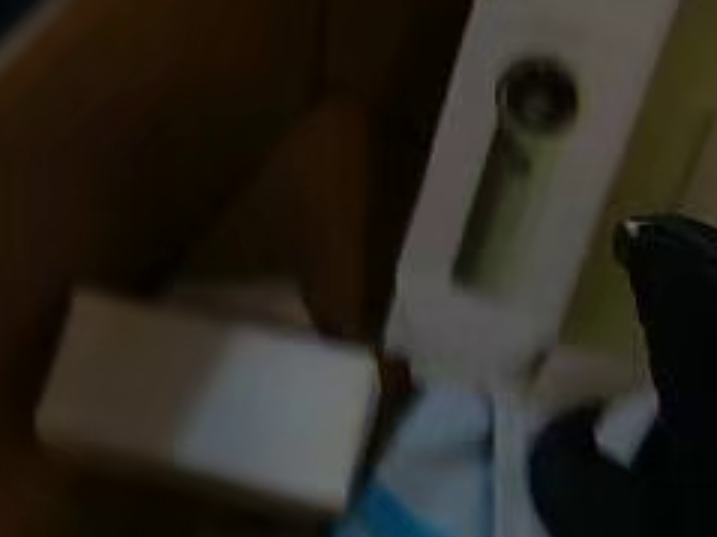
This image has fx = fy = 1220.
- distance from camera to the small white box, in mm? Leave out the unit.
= 357
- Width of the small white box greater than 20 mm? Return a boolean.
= true
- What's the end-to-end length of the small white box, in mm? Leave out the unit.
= 94
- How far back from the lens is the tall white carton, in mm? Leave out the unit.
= 346
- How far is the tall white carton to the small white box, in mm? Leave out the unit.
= 133
